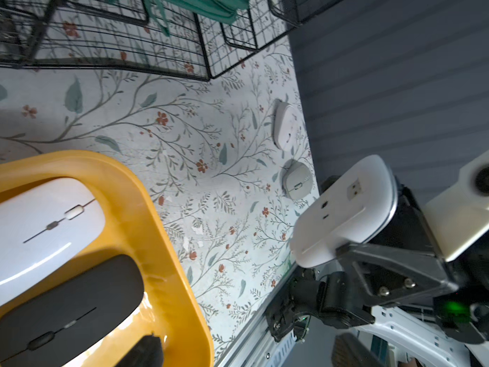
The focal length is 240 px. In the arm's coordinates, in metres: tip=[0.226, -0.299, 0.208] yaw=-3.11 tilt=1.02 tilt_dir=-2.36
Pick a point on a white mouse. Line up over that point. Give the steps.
White mouse: at (5, 241)
Going straight down, the gripper lands at: (95, 295)
Offset right in the image ≈ -0.059 m
Offset up in the image ≈ 0.041 m
Image right, in the arm's axes = (cos(yaw), sin(yaw)) = (cos(-3.11), sin(-3.11)) = (-1.000, -0.032)
Image up, in the arm's axes = (-sin(yaw), cos(yaw)) = (0.032, -1.000)
Move = offset right × image right + offset up × image up = -0.059 × (-1.000, -0.032) + 0.041 × (0.032, -1.000) = (0.060, -0.039) m
New position = tip + move = (0.226, -0.299) + (0.060, -0.039) = (0.286, -0.338) m
Distance to move = √(0.060² + (-0.039)²) = 0.072 m
Lined up already (within 0.02 m)? 0.072 ≥ 0.02, so no
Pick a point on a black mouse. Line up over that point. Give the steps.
Black mouse: at (68, 314)
Going straight down, the gripper lands at: (95, 295)
Offset right in the image ≈ -0.019 m
Offset up in the image ≈ -0.011 m
Image right, in the arm's axes = (cos(yaw), sin(yaw)) = (cos(-3.11), sin(-3.11)) = (-1.000, -0.032)
Image up, in the arm's axes = (-sin(yaw), cos(yaw)) = (0.032, -1.000)
Move = offset right × image right + offset up × image up = -0.019 × (-1.000, -0.032) + (-0.011) × (0.032, -1.000) = (0.019, 0.012) m
New position = tip + move = (0.226, -0.299) + (0.019, 0.012) = (0.245, -0.287) m
Distance to move = √(0.019² + 0.012²) = 0.022 m
Lined up already (within 0.02 m)? 0.022 ≥ 0.02, so no
